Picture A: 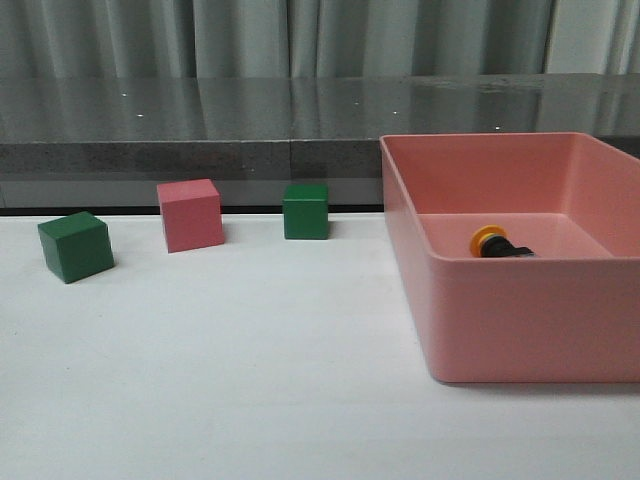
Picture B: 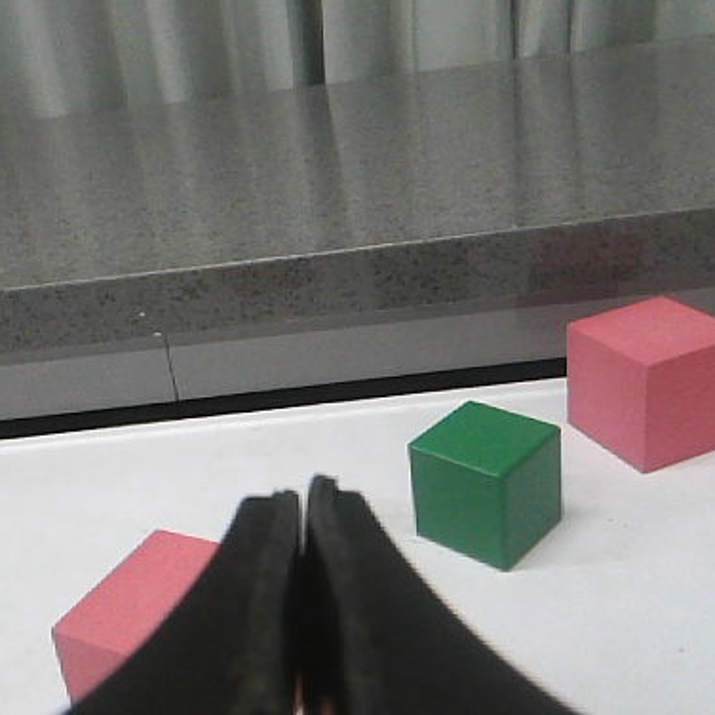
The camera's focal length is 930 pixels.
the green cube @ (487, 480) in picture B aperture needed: 2.6 in
